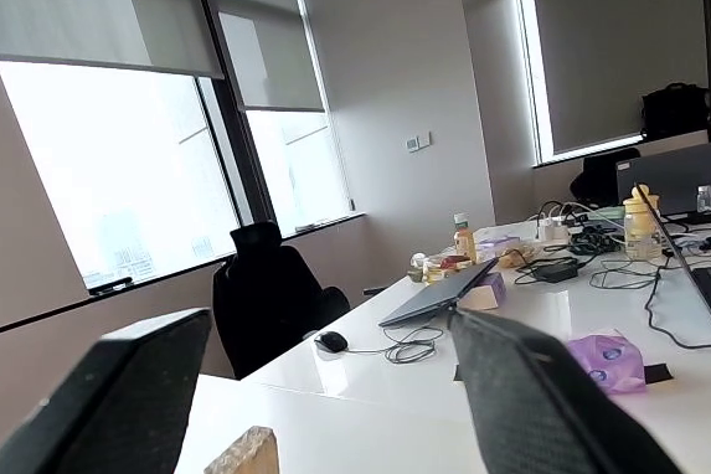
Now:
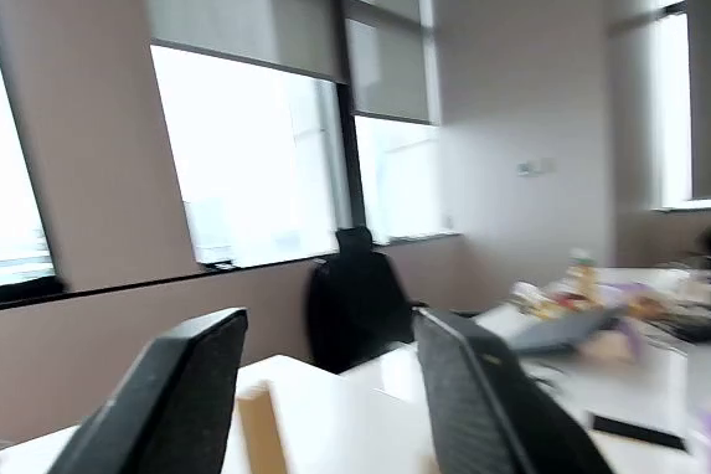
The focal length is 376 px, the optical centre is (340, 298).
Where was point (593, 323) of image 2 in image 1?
[469, 281]
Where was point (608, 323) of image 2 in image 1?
[480, 278]
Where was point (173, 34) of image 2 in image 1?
[18, 47]
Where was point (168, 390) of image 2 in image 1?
on the gripper
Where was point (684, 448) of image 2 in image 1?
hidden
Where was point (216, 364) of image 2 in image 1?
on the gripper
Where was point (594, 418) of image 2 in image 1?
hidden
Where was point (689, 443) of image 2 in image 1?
hidden
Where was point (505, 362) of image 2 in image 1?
on the gripper
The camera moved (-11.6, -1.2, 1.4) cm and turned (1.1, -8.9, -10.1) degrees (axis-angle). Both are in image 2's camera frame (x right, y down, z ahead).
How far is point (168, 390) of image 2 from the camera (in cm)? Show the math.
Match in image 1: it moves with the camera, so can't triangulate
Estimated depth: about 6.3 cm
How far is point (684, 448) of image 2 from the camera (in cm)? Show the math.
Match in image 1: hidden, so can't triangulate
Estimated depth: about 51.4 cm
